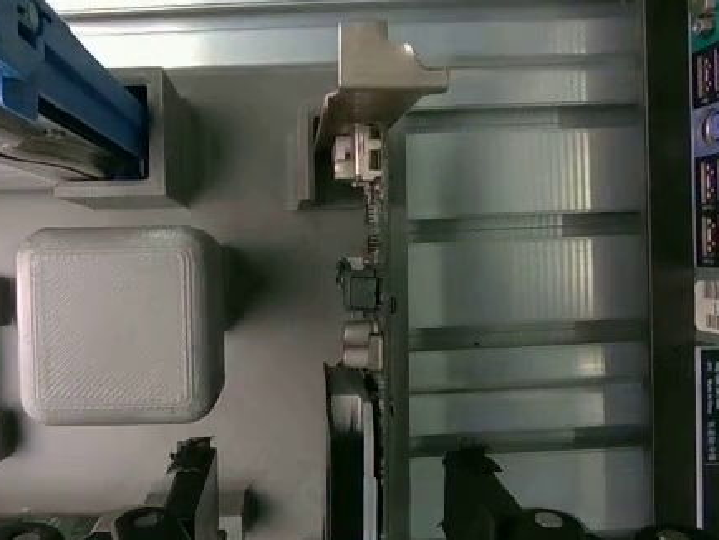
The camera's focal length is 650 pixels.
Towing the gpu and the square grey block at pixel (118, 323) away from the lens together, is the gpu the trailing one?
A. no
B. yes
A
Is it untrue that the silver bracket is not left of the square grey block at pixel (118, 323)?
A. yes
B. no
B
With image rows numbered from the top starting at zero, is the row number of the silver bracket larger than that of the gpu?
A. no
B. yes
A
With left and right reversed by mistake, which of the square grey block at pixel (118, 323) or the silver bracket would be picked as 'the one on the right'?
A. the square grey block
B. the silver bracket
A
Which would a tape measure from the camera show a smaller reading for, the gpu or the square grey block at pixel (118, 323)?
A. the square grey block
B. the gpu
A
